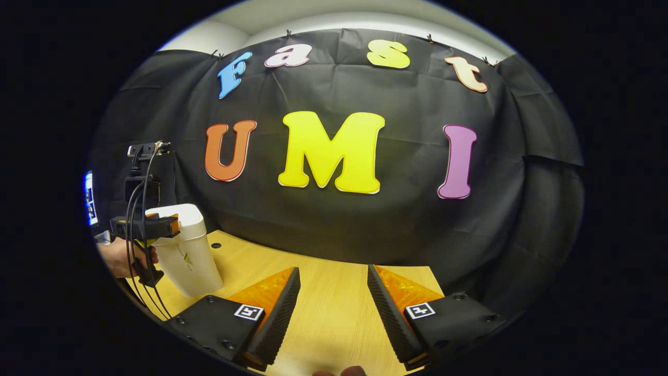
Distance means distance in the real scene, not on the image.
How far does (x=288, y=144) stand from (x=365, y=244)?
513 mm

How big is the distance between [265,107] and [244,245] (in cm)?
71.9

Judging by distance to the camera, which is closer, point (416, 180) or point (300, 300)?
point (300, 300)

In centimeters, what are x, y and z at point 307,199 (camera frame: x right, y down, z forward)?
(-9.5, 4.4, 58.9)

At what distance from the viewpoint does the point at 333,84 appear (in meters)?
0.536

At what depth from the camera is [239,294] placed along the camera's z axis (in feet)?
0.263

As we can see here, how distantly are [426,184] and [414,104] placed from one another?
0.331m

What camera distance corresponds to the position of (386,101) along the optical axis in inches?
19.89

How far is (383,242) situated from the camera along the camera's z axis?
587mm

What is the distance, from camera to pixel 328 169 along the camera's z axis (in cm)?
55.6

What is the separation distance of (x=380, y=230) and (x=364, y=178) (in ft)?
0.731

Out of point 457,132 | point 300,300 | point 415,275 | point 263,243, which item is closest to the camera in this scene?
point 300,300

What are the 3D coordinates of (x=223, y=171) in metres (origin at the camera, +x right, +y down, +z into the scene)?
(-0.498, -0.088, 0.638)

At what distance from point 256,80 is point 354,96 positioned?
495 millimetres

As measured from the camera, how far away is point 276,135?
584mm

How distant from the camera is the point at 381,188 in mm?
535

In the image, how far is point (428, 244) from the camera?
0.557 metres

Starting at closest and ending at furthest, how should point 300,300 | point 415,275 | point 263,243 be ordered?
point 300,300 → point 415,275 → point 263,243

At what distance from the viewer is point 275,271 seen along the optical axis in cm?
53.5

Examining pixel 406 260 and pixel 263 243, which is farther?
pixel 263 243

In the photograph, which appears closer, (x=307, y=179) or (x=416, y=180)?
(x=416, y=180)

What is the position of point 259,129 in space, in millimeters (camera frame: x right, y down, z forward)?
(-303, -274, 598)

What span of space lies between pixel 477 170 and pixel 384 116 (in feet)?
1.373
